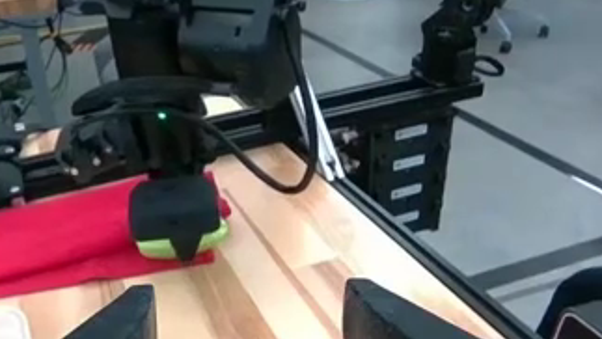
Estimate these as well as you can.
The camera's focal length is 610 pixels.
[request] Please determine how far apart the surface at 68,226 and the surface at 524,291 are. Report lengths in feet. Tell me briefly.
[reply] I'd say 5.2 feet.
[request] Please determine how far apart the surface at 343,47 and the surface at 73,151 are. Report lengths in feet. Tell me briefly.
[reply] I'd say 11.8 feet.
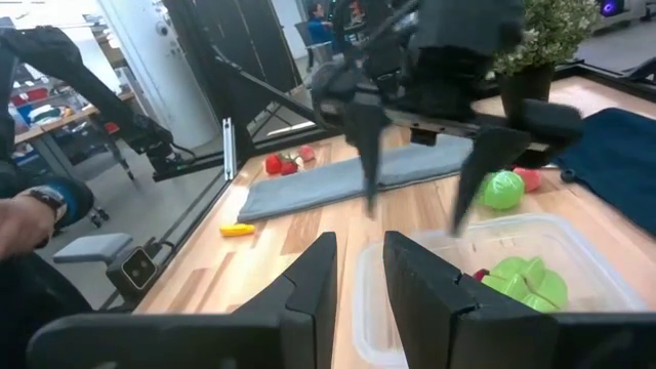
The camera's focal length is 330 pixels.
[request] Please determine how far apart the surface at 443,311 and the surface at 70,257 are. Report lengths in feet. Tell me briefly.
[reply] I'd say 3.9 feet.
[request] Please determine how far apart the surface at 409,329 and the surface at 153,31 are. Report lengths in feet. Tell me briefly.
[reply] I'd say 15.4 feet.
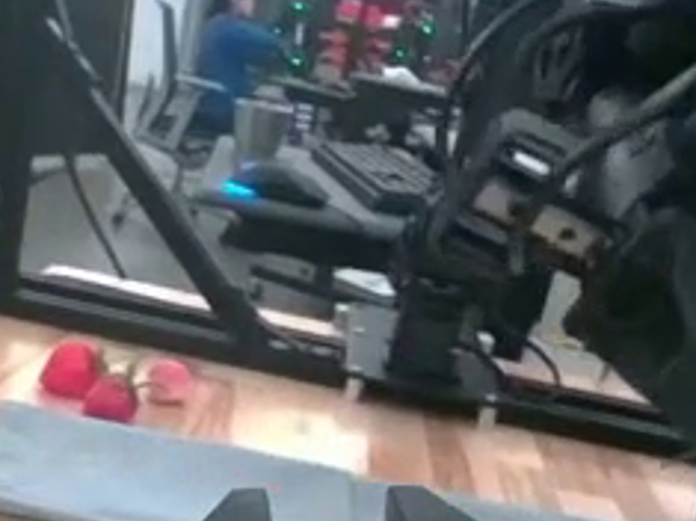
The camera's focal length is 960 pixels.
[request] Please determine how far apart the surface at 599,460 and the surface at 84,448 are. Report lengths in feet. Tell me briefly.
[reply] I'd say 1.3 feet.
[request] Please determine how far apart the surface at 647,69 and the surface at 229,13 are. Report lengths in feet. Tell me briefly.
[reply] I'd say 13.9 feet.
